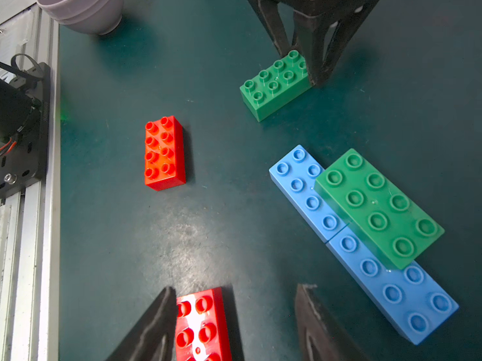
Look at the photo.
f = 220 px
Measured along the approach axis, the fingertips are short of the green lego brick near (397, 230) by 4 centimetres.
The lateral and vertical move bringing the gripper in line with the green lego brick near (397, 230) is 10 centimetres right and 1 centimetre up.
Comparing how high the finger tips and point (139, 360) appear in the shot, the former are higher.
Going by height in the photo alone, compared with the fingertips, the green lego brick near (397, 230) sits higher.
